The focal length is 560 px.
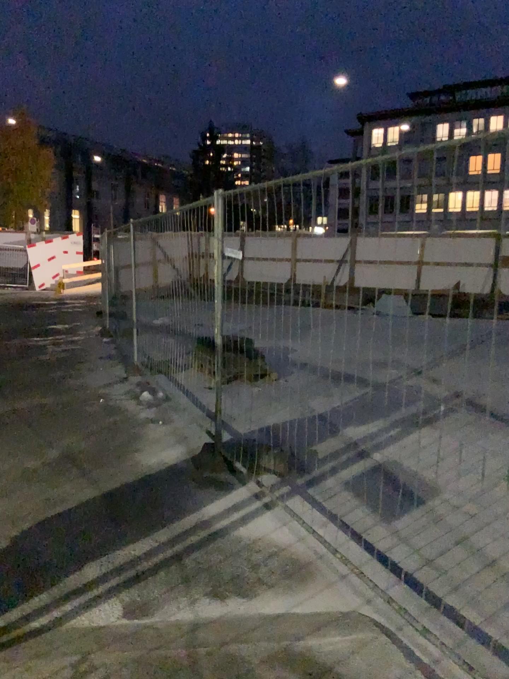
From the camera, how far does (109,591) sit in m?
2.57

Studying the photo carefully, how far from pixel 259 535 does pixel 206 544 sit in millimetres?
295

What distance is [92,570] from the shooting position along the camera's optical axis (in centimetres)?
274

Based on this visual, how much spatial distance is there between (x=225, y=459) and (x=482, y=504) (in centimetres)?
170

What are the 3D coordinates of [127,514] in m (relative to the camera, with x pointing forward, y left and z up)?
(3.31, 0.74, -1.07)

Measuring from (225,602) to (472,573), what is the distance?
1221mm

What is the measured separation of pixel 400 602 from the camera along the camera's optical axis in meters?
2.47

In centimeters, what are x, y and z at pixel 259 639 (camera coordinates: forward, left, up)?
(223, -3, -121)

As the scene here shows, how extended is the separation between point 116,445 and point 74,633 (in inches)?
86.0

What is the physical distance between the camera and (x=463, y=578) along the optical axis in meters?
2.71

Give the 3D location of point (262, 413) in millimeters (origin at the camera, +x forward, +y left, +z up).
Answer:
(3398, -54, -493)

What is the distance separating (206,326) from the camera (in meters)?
4.57

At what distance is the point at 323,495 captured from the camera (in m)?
3.58

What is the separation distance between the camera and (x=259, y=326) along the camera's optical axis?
3.41 metres

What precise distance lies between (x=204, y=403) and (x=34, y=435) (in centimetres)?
146

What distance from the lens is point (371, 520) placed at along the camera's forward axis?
10.9ft

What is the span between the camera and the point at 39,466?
13.1ft
